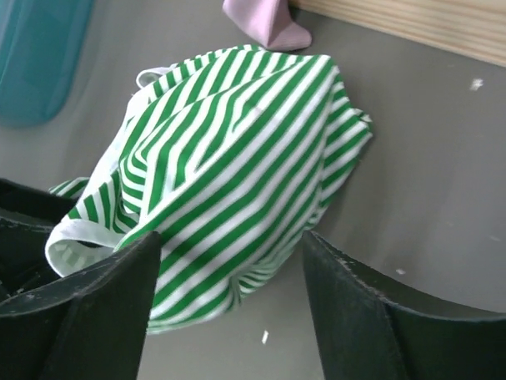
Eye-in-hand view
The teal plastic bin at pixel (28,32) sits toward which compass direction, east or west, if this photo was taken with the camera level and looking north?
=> west
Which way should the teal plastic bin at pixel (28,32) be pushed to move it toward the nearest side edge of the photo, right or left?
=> left
